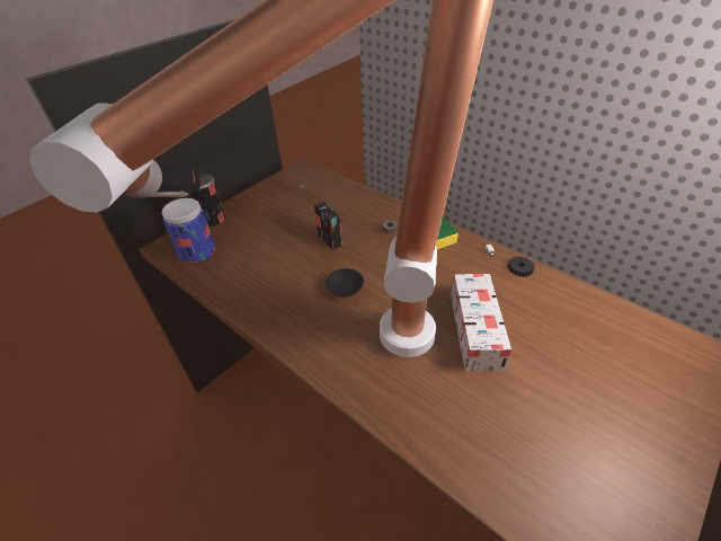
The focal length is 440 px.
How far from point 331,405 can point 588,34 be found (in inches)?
37.47

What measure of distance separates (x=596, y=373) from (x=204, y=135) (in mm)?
1124

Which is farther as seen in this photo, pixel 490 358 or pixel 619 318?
pixel 619 318

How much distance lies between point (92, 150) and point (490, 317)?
658 millimetres

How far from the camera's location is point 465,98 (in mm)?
513

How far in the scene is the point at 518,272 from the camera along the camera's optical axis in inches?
37.94

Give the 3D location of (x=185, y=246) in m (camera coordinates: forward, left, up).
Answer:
(0.996, 0.398, 0.055)

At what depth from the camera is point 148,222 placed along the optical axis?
1.218 metres

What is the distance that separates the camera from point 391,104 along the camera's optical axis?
1.424m

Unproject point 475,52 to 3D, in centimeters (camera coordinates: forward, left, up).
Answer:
(47.7, -12.6, 23.7)

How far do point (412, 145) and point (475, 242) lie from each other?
21.29 inches

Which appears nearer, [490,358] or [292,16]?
[292,16]

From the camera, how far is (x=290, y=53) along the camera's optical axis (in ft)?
1.394

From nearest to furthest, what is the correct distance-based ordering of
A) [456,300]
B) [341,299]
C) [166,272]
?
1. [456,300]
2. [341,299]
3. [166,272]

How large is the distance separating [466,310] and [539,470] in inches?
11.19

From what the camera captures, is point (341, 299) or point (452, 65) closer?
point (452, 65)

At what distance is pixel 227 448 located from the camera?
5.012 feet

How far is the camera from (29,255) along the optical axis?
233.0 cm

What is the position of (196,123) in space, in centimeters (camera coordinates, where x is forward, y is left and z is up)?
(45.1, 16.8, 15.1)

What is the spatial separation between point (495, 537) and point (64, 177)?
69.6 cm

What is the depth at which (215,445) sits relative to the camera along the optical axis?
153.5 centimetres

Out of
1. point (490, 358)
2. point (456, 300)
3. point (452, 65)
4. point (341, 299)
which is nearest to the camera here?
point (452, 65)

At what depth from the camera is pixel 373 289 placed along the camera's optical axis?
0.957 m
